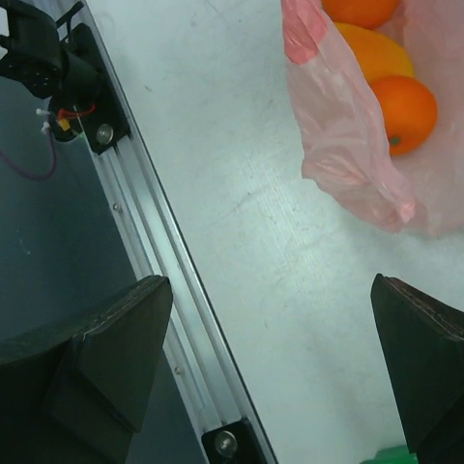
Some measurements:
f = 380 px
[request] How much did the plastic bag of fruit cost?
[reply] Can't tell from the photo
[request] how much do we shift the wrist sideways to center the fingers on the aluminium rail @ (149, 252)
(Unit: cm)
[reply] left: 16.7 cm
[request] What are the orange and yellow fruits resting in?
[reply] A pinkish plastic bag
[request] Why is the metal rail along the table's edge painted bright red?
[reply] The rail isn't red; it's a silvery metal colour.
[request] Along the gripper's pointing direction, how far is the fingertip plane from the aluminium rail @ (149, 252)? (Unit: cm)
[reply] roughly 23.3 cm
